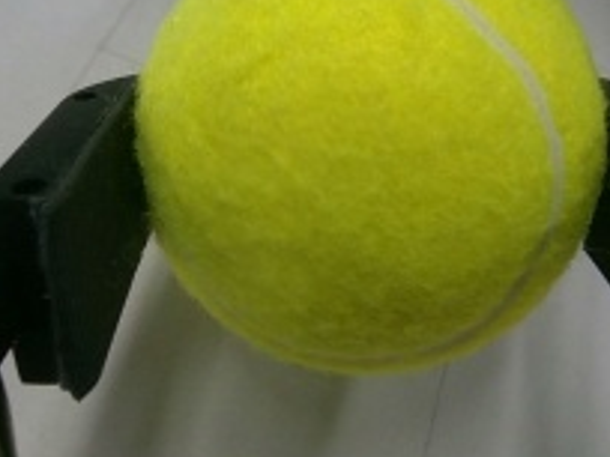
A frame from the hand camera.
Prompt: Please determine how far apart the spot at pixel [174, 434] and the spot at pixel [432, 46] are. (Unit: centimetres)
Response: ~8.4 centimetres

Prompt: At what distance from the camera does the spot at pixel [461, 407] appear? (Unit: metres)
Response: ~0.128 metres

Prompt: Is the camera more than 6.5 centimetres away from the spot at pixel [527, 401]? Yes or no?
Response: yes

